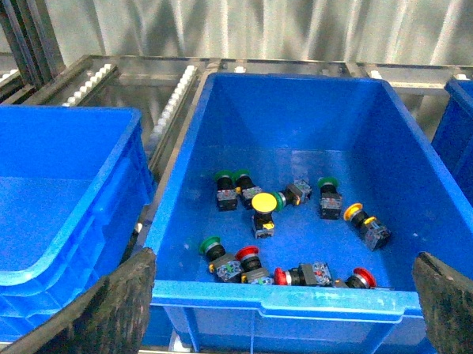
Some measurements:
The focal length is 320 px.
**How big is the gap between the gripper tips and the yellow button located at (x=264, y=202)?**
~448 mm.

